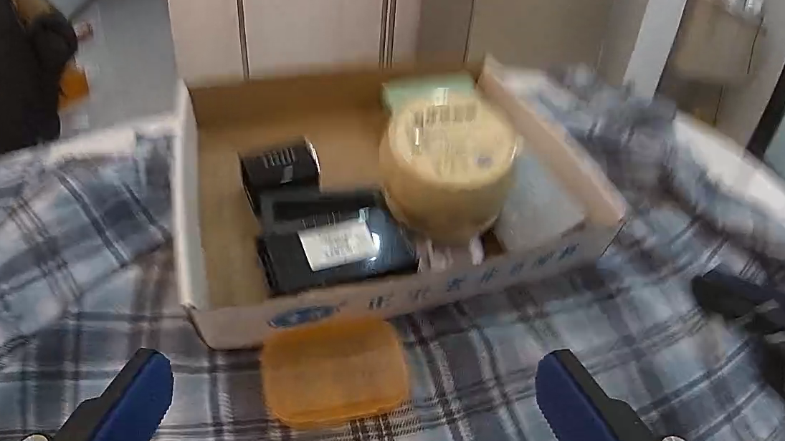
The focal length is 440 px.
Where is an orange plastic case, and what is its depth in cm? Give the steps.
Position in the image: (332, 374)
Opposite edges: (262, 389), (405, 356)
Span in pixels = sqrt((405 - 262)^2 + (389 - 356)^2) = 147 px
Actual span ≈ 6.2 cm
Depth = focal length * actual span / span in pixels = 440 * 6.2 / 147 = 18.6 cm
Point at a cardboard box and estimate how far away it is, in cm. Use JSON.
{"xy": [241, 322], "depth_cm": 17.7}
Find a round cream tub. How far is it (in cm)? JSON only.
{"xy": [452, 172], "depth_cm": 19.9}
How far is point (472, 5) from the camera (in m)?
1.128
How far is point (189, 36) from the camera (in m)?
1.442
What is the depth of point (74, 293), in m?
0.201
